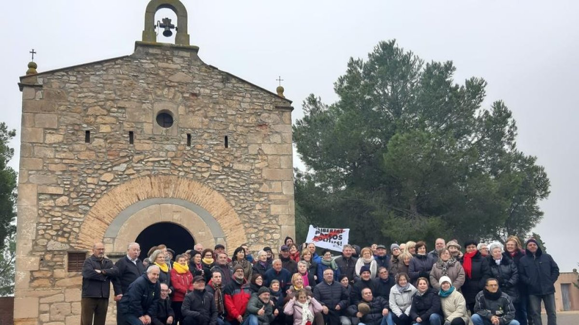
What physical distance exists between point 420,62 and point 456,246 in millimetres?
12120

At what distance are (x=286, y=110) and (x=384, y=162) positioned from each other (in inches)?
200

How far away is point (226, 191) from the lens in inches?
457

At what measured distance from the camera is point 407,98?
61.7 feet

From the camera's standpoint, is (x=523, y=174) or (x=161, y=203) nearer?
(x=161, y=203)

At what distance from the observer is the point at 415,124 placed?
1772 cm

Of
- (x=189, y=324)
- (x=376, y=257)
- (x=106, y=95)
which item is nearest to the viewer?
(x=189, y=324)

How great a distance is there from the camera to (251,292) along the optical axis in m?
8.52

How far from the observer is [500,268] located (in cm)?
857

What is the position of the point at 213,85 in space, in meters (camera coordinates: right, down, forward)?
(-1.56, -1.59, 12.01)

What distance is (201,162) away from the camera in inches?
456

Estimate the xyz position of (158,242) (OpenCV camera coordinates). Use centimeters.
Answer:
(-303, 185, 1348)

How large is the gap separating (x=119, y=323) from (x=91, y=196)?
145 inches

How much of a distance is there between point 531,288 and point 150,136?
728 cm

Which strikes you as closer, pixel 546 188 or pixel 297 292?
pixel 297 292

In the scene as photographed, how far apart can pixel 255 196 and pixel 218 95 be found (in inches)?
87.7

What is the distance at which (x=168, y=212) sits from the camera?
11.2m

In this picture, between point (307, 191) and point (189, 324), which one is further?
point (307, 191)

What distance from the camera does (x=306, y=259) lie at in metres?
9.41

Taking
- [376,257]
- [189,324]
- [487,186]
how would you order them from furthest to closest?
[487,186] > [376,257] > [189,324]

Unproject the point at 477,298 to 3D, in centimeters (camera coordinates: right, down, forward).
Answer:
(266, 192, 826)

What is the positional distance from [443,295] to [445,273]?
411mm

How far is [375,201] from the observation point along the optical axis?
17.1 metres
